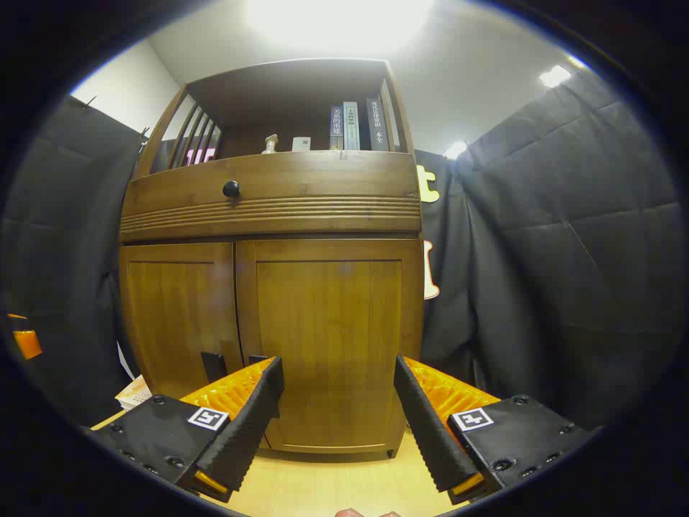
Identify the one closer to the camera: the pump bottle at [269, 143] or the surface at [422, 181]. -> pump bottle at [269, 143]
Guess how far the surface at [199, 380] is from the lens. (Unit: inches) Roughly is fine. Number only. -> 12
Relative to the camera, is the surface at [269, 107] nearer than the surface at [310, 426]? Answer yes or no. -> No.
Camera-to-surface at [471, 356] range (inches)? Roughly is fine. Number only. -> 34
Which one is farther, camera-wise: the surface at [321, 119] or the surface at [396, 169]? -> surface at [321, 119]
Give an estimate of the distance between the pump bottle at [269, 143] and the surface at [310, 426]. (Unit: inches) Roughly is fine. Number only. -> 29
